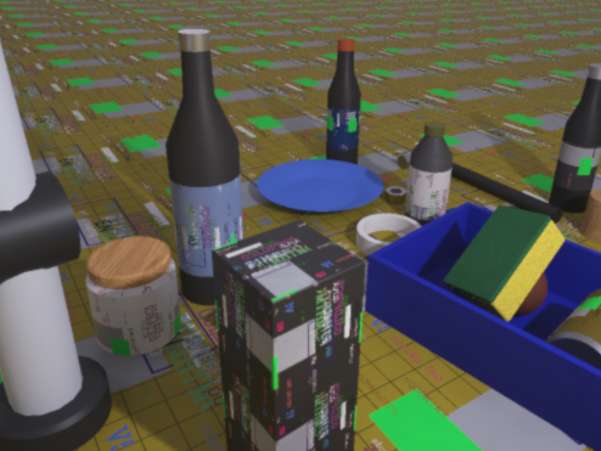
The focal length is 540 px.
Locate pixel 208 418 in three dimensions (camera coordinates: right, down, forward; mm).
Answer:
(-80, 170, 502)

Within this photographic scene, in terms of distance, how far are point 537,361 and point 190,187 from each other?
1.224 feet

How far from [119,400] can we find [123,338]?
0.196 feet

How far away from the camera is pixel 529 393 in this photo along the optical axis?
1.612ft

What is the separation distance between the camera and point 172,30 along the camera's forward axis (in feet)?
7.588

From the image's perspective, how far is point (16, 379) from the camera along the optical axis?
17.59 inches

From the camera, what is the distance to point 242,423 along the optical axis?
1.368 ft

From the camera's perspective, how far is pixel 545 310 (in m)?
0.623

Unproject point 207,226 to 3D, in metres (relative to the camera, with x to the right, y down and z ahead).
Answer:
(-0.098, 0.000, 0.595)

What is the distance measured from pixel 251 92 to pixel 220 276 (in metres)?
1.158

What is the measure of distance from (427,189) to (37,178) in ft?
1.700

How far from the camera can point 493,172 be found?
39.04 inches

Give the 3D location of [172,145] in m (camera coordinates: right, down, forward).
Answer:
(-0.130, -0.083, 0.564)

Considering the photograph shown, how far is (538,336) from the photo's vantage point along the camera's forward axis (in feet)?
1.917

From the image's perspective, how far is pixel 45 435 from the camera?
0.452 meters

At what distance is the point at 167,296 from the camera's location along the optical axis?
0.560m
